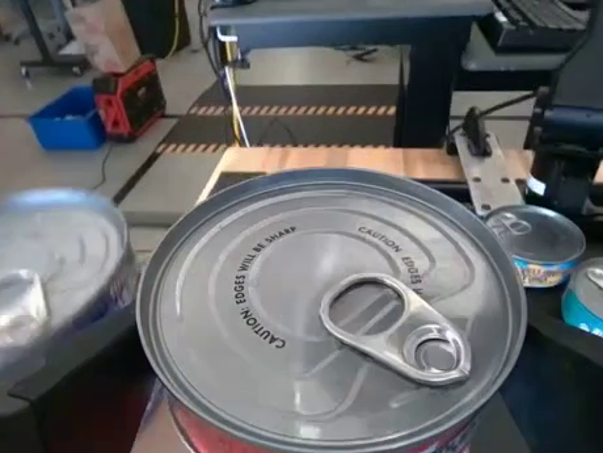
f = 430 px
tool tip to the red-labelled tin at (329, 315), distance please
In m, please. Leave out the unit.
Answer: 0.021
